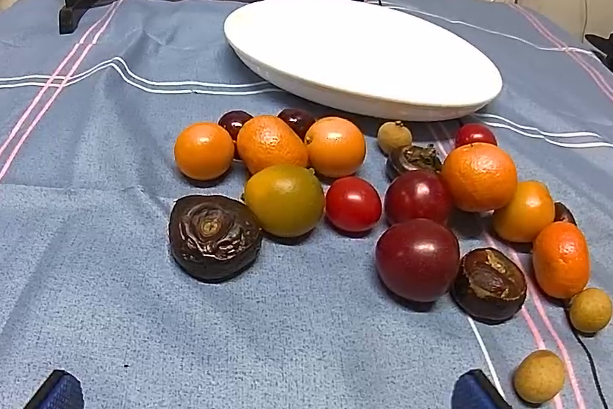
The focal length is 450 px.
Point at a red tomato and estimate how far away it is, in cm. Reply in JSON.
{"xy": [353, 203], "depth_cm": 23.2}
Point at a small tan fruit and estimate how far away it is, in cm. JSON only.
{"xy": [540, 375], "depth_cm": 16.6}
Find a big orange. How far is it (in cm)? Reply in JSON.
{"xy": [561, 262], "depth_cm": 20.3}
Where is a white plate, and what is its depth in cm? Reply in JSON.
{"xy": [345, 54], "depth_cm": 40.5}
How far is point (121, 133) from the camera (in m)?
0.265
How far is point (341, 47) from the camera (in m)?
0.415
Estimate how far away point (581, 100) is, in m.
0.429
